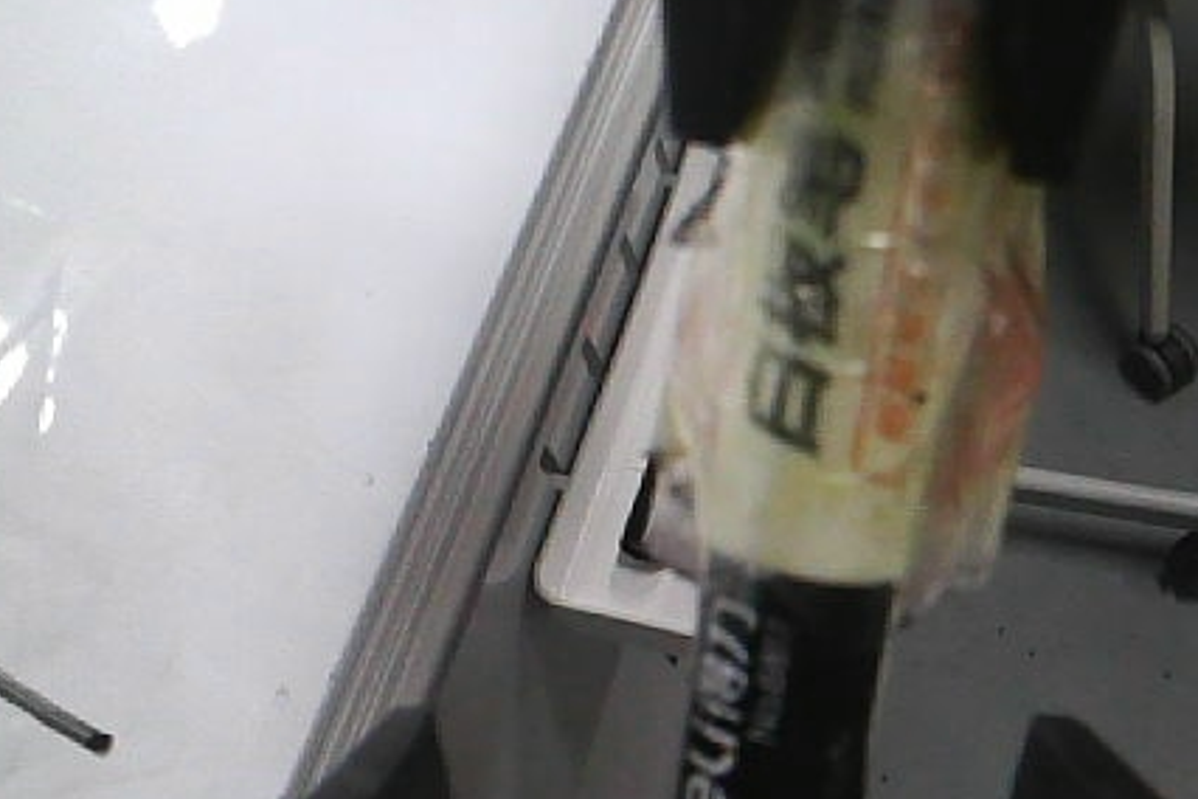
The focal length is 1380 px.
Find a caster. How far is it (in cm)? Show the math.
Location: (1160, 367)
Endpoints: (1136, 388), (1190, 335)
Apparent size = √((1190 - 1136)² + (388 - 335)²) = 76 px
True size ≈ 6.0 cm
Distance = focal length × true size / apparent size = 1380 × 6.0 / 76 = 108.9 cm
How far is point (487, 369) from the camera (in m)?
0.287
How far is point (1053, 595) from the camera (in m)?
1.104
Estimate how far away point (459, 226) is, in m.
0.290
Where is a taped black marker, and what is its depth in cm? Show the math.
Location: (786, 648)
Endpoints: (685, 743), (862, 771)
Apparent size = √((862 - 685)² + (771 - 743)²) = 179 px
True size ≈ 1.3 cm
Distance = focal length × true size / apparent size = 1380 × 1.3 / 179 = 10.0 cm
